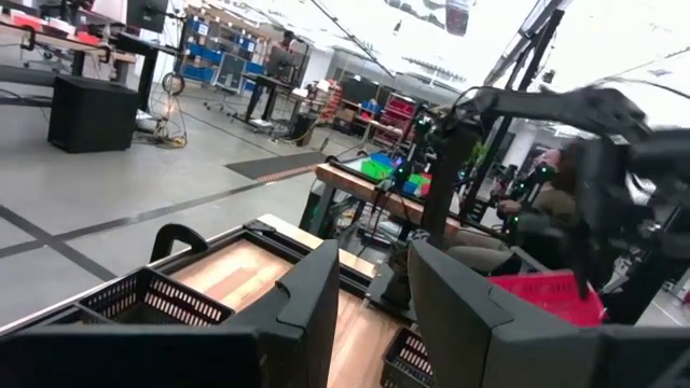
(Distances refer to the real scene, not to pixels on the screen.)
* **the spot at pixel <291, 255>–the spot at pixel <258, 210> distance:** 252.1 cm
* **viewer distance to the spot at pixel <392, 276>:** 72.6 cm
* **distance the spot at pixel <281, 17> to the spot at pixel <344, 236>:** 412.5 cm
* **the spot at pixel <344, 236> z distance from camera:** 273.6 cm
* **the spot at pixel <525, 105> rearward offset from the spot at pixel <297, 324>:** 53.0 cm
